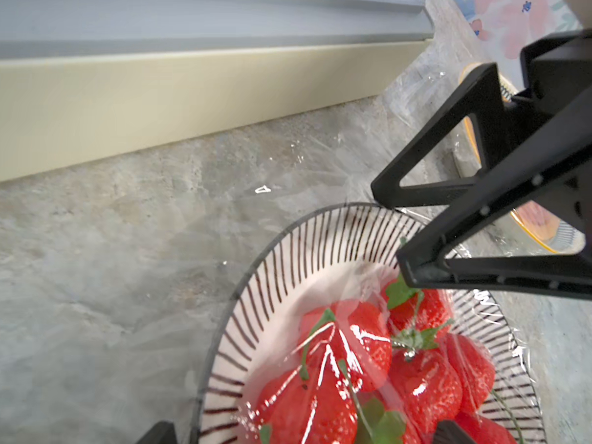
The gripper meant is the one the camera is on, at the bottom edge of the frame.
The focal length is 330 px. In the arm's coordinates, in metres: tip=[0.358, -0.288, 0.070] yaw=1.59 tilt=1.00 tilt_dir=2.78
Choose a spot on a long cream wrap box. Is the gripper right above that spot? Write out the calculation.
Long cream wrap box: at (99, 100)
Going straight down, the gripper lands at: (266, 428)
Gap right in the picture ~ -0.074 m
Gap up in the picture ~ 0.096 m
Picture right, in the arm's axes = (cos(yaw), sin(yaw)) = (cos(1.59), sin(1.59)) = (-0.019, 1.000)
Picture up, in the arm's axes = (-sin(yaw), cos(yaw)) = (-1.000, -0.019)
Move = gap right * picture right + gap up * picture up = -0.074 * (-0.019, 1.000) + 0.096 * (-1.000, -0.019) = (-0.095, -0.076) m
New position = tip + move = (0.358, -0.288) + (-0.095, -0.076) = (0.263, -0.364) m
Distance to move = sqrt((-0.095)**2 + (-0.076)**2) = 0.122 m
Lined up (within 0.02 m)? 0.122 >= 0.02, so no
